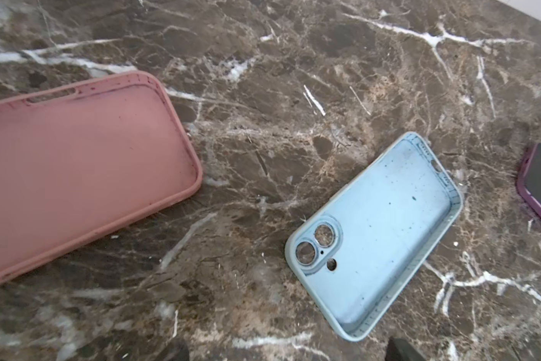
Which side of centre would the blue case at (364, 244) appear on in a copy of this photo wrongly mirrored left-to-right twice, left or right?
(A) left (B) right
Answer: B
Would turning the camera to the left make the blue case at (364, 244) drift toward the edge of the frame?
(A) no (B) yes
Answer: B
